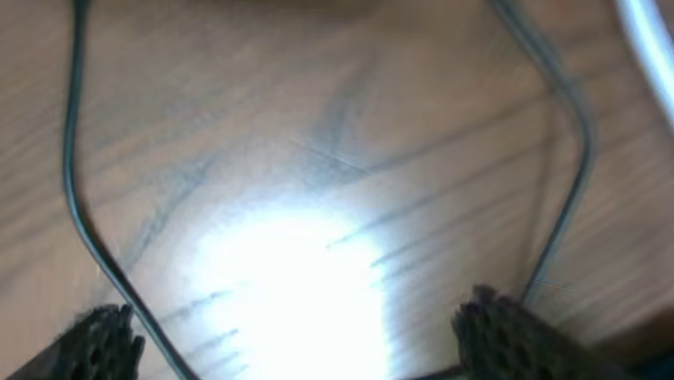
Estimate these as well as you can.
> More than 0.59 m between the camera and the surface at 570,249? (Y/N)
N
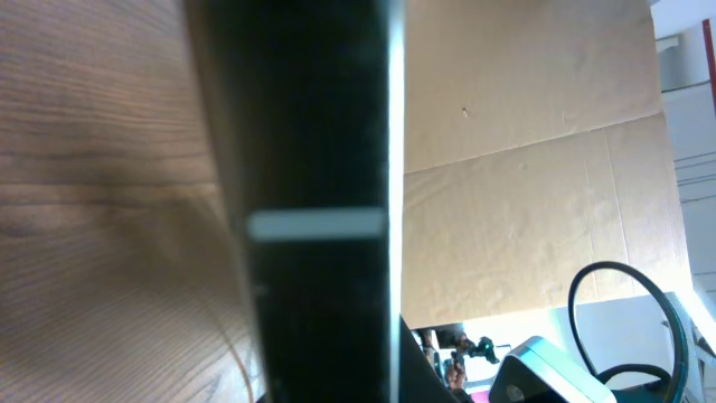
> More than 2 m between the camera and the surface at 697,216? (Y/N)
Y
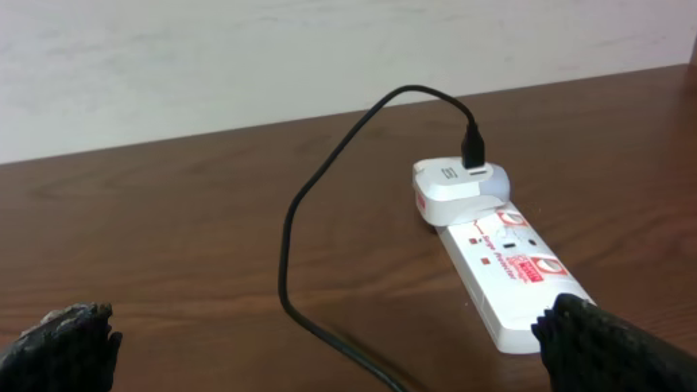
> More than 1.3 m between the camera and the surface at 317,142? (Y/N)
N
